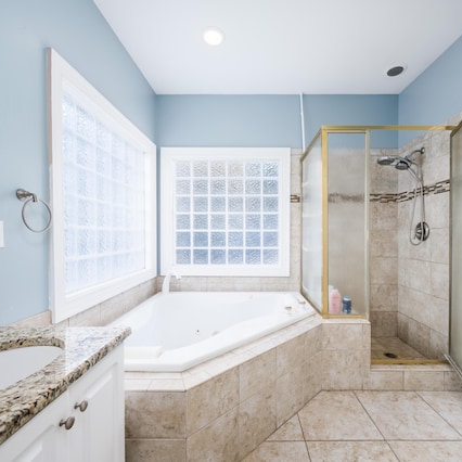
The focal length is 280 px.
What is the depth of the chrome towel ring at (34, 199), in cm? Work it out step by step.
Endpoints: (24, 189), (35, 233)
Real size ≈ 19.3 cm
Apparent size = √((35 − 24)² + (233 − 189)²) = 45 px
Distance = focal length × real size ÷ apparent size = 280 × 19.3 ÷ 45 = 120.1 cm
